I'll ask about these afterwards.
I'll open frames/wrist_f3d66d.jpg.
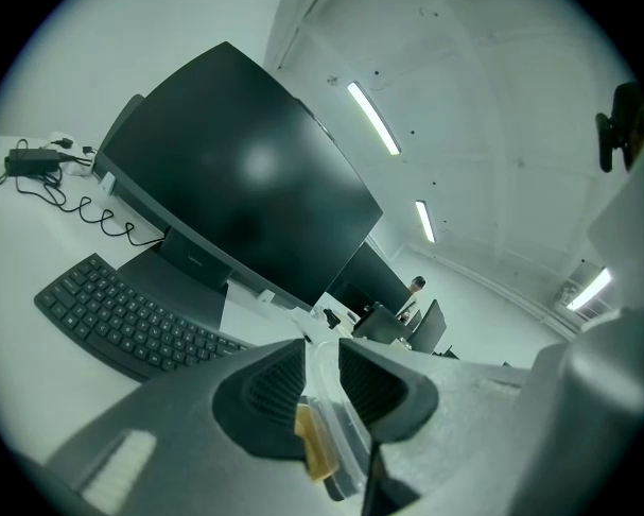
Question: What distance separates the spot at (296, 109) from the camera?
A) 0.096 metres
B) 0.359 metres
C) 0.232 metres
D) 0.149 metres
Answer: C) 0.232 metres

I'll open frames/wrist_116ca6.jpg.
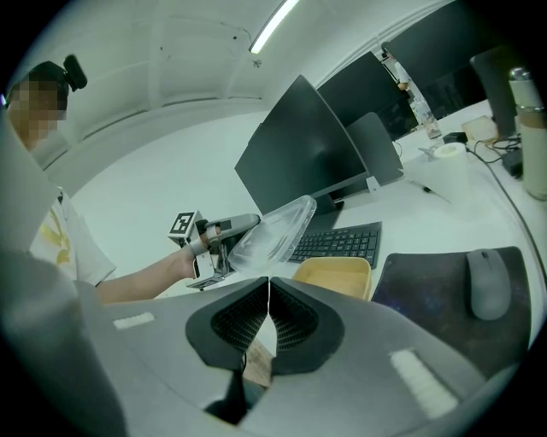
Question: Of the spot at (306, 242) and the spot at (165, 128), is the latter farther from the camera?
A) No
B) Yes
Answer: B) Yes

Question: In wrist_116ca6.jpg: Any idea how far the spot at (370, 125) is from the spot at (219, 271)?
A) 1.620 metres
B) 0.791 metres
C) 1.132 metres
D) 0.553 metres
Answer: D) 0.553 metres

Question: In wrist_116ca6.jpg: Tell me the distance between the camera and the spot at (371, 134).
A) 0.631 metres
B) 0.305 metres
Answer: B) 0.305 metres

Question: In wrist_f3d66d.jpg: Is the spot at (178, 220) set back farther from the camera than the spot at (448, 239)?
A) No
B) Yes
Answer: A) No

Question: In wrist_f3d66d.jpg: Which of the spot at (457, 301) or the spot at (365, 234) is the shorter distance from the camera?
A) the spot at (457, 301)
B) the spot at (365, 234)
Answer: B) the spot at (365, 234)

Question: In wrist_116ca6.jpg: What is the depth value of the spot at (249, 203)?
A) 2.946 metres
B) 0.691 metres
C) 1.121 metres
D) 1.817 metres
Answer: D) 1.817 metres

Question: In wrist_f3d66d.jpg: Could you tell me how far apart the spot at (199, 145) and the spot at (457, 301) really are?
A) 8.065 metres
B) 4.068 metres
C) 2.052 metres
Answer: B) 4.068 metres

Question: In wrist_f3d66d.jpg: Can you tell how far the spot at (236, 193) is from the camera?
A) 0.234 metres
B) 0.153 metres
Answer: A) 0.234 metres

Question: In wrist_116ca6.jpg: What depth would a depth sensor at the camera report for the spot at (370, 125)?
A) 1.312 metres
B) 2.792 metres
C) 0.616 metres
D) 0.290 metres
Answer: D) 0.290 metres

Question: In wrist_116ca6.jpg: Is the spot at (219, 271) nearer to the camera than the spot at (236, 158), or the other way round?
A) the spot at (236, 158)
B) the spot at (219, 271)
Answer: B) the spot at (219, 271)

